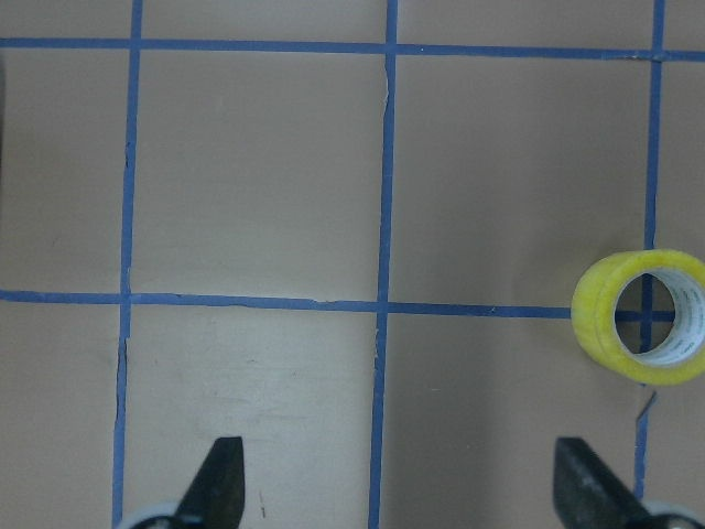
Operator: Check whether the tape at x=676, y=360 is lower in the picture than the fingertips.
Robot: no
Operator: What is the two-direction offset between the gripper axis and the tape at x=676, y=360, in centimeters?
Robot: right by 25.2 cm; down by 5.0 cm
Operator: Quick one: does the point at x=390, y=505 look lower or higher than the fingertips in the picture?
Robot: lower
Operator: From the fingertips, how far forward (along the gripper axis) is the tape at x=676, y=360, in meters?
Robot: ~0.260 m
